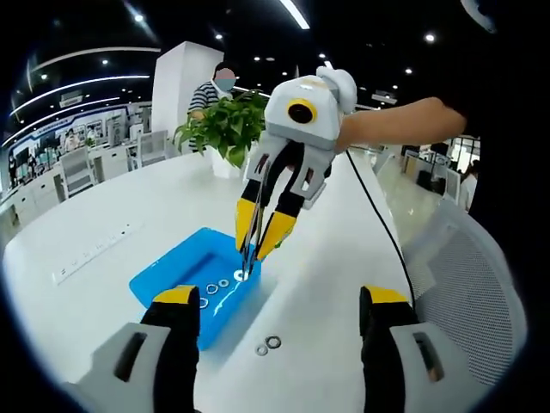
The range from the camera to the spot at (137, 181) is 60.0 centimeters.
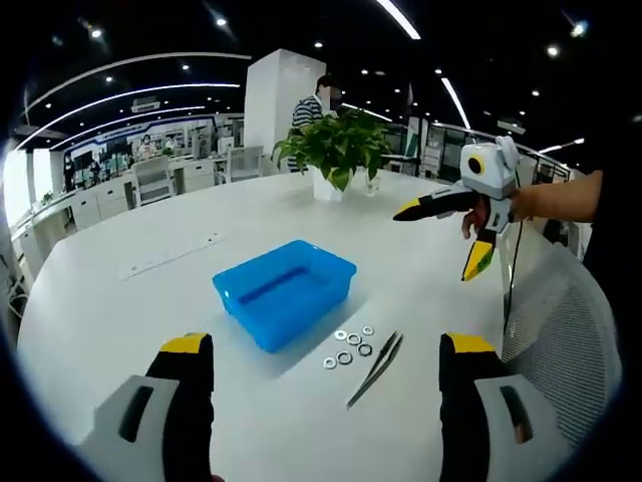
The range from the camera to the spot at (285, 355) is 21.6 centimeters.
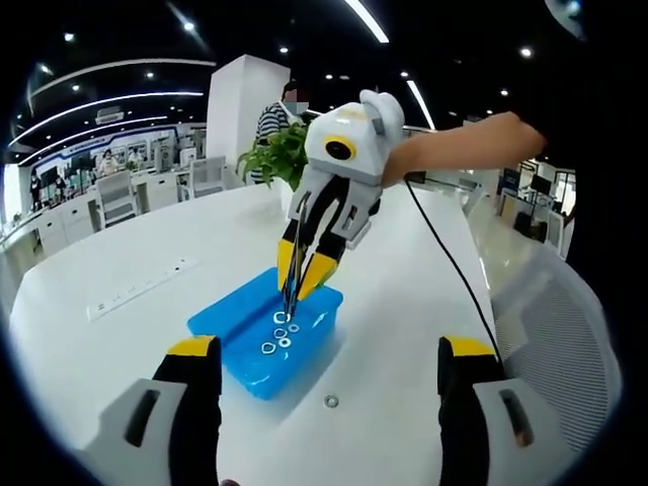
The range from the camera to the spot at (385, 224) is 71.7 centimeters.
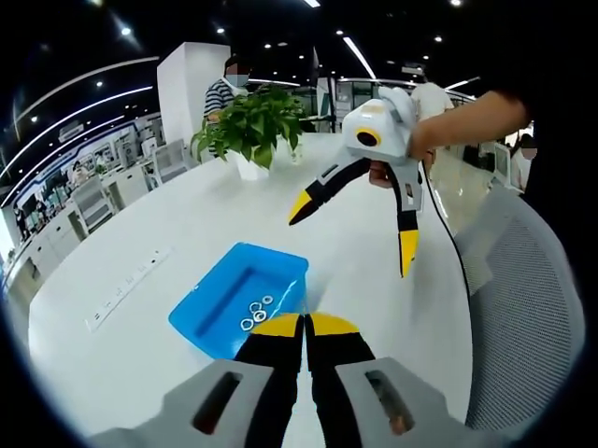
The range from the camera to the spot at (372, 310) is 23.9 centimeters.
